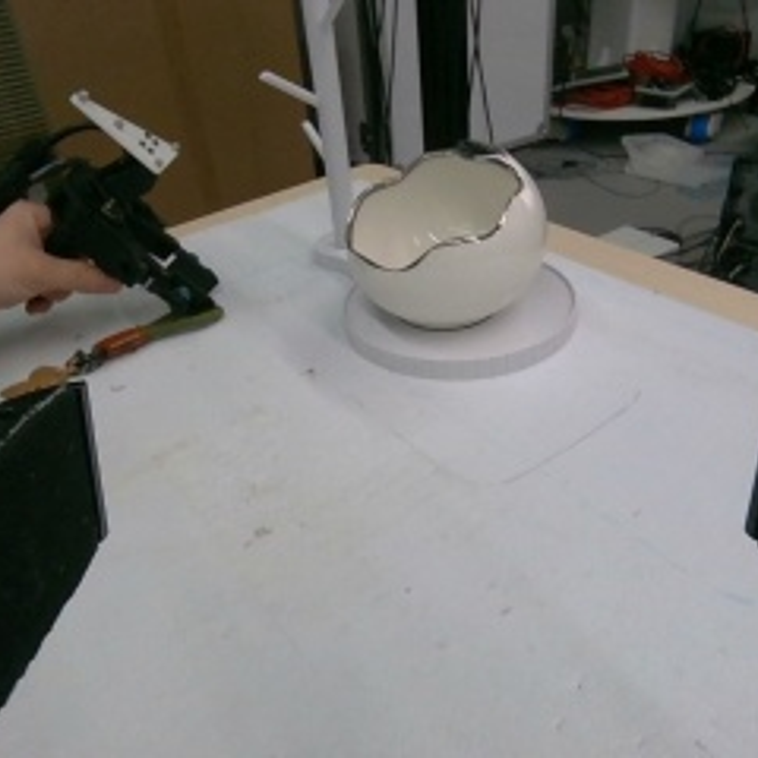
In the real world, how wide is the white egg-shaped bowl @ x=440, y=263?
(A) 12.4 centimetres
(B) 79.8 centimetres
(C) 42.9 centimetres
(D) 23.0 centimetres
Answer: (A)
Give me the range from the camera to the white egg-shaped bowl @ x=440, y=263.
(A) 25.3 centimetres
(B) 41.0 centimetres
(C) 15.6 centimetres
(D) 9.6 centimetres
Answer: (B)
